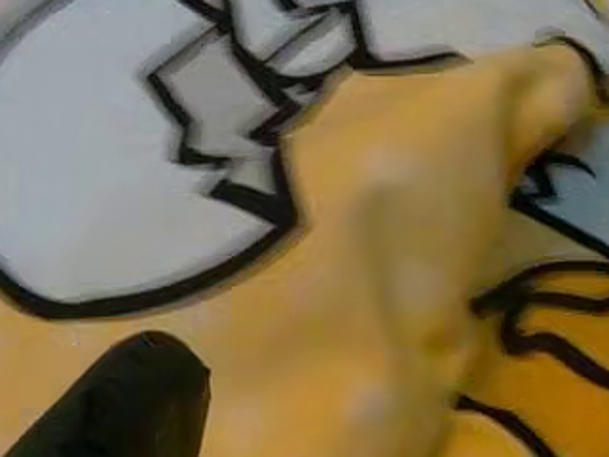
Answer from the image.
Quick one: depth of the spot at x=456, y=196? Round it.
The camera is 16 cm from the spot at x=456, y=196.

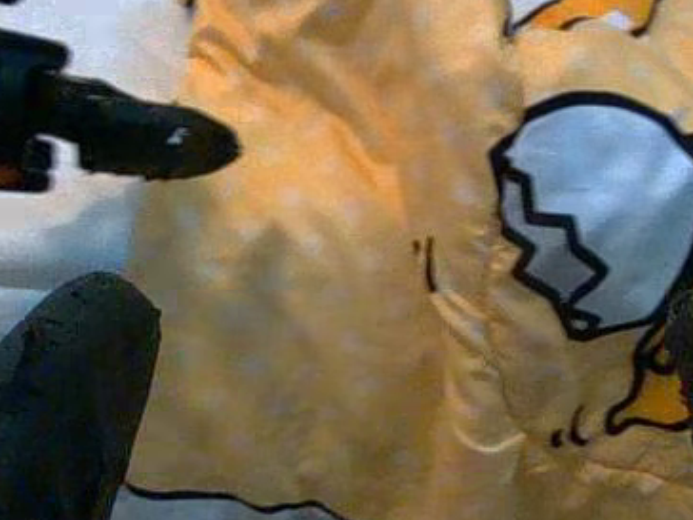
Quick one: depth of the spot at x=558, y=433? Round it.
The camera is 38 cm from the spot at x=558, y=433.

